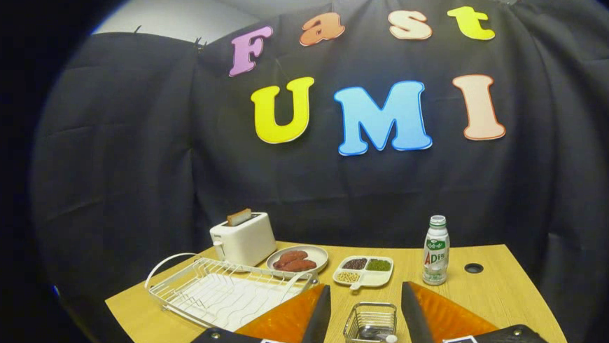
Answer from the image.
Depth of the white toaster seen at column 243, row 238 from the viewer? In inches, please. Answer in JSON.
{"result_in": 26.3}
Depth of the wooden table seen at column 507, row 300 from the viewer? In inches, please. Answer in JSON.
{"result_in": 10.1}
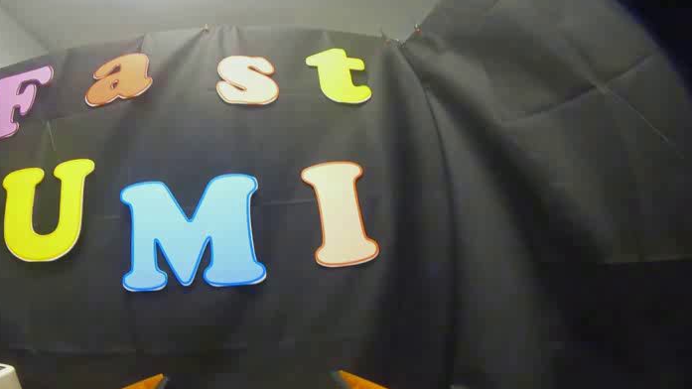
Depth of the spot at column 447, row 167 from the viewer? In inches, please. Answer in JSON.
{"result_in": 36.3}
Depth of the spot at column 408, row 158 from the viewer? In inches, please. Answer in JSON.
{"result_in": 35.9}
